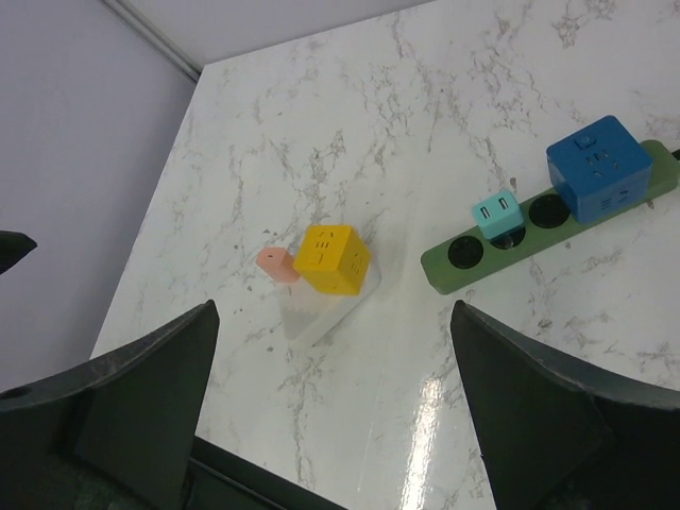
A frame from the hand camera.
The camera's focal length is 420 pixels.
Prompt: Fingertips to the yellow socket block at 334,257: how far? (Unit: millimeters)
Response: 295

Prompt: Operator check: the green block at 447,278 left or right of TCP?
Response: right

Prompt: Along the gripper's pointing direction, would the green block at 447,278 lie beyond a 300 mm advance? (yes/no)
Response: no

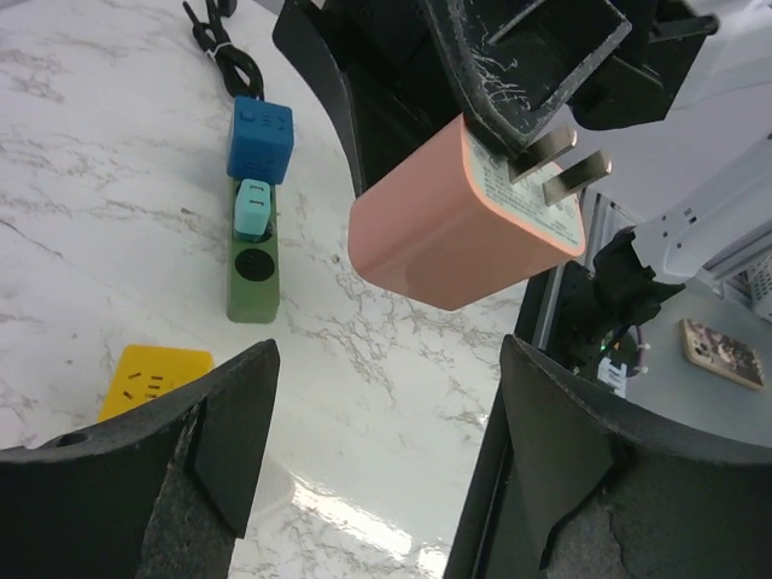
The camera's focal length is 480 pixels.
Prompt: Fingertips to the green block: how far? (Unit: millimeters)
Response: 334

